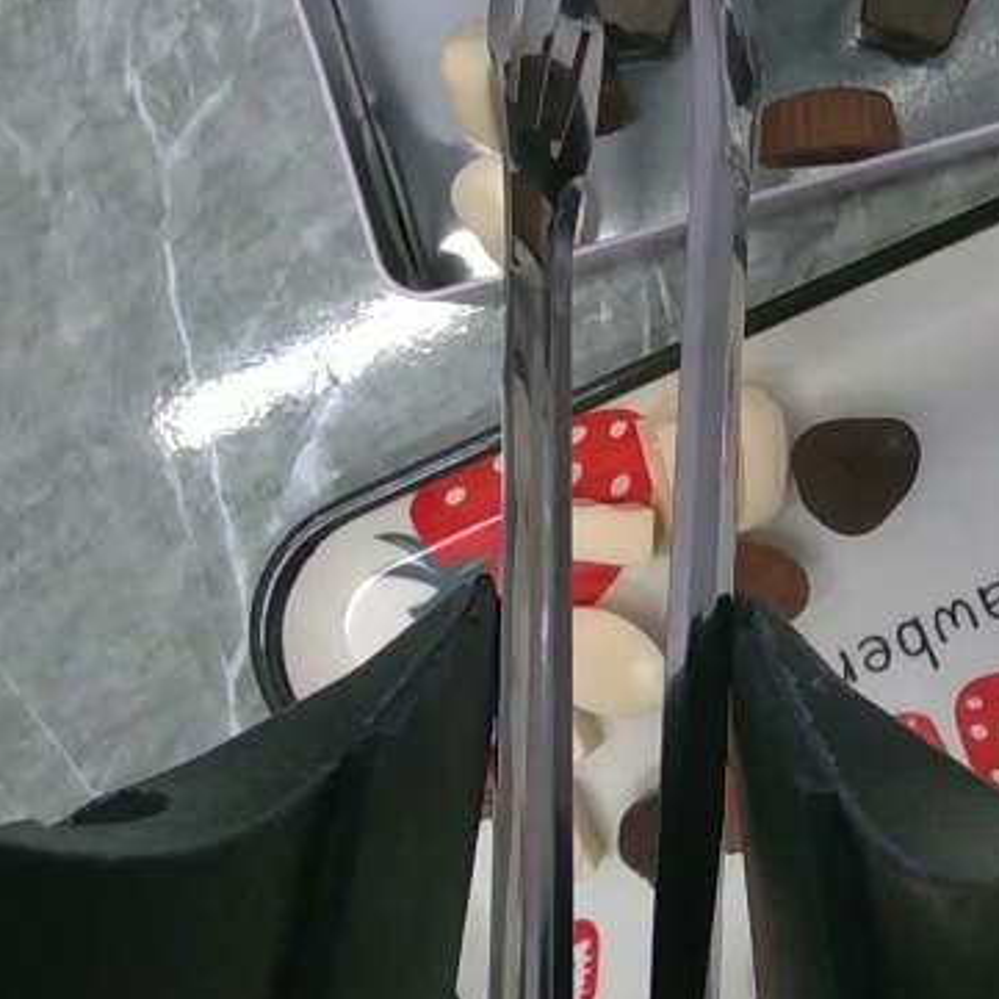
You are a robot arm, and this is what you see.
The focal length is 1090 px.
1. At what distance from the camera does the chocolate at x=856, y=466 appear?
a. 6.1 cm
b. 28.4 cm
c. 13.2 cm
b. 28.4 cm
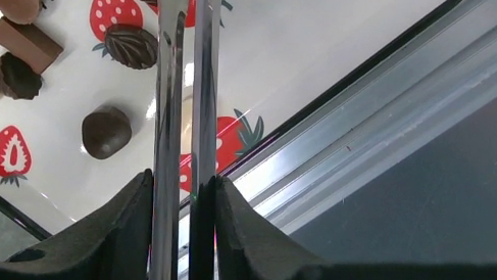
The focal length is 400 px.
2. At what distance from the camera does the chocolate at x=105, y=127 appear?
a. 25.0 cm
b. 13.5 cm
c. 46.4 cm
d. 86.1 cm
a. 25.0 cm
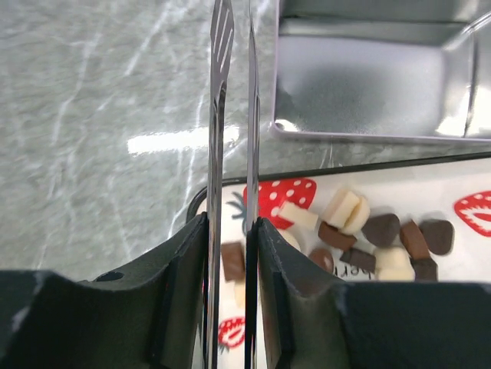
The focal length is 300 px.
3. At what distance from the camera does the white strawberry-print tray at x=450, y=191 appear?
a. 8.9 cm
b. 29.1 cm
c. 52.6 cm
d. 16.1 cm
b. 29.1 cm
